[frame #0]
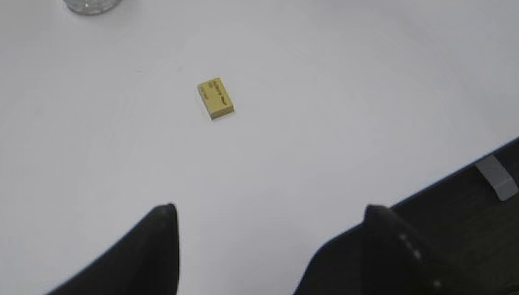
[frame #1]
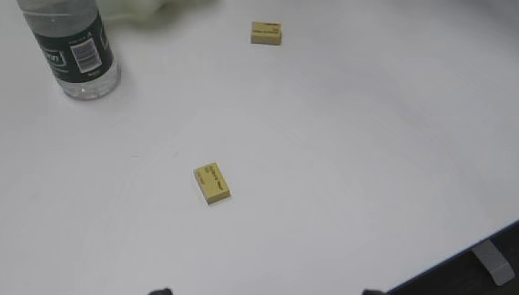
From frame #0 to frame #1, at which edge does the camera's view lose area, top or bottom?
bottom
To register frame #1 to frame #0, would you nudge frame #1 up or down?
up
